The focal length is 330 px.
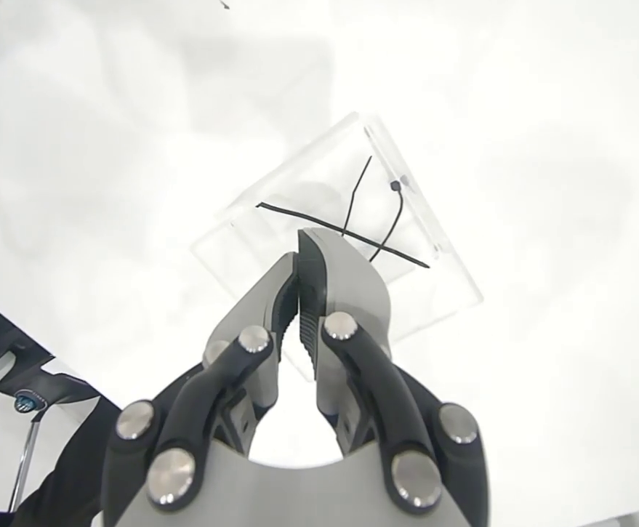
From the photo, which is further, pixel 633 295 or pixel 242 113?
pixel 633 295

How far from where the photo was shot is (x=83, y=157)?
15.6cm

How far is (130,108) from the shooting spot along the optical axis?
14.6cm

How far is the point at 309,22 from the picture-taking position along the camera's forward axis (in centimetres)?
13.1

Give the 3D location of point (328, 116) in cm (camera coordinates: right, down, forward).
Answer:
(0.4, -6.9, 14.8)

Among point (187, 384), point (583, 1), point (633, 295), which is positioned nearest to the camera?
point (187, 384)

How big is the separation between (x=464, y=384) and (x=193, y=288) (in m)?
0.185

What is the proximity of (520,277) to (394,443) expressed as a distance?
0.157 m

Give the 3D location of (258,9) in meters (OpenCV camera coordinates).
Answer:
(-0.026, -0.107, 0.129)

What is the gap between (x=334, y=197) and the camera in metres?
0.165

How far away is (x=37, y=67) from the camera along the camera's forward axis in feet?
0.451

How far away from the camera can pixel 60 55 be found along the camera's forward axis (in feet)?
0.444

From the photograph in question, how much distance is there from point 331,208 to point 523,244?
10.2 centimetres

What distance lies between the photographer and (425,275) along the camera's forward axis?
186 mm

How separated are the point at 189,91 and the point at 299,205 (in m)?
0.075

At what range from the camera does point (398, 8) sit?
0.129 metres

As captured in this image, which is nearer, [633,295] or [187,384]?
[187,384]
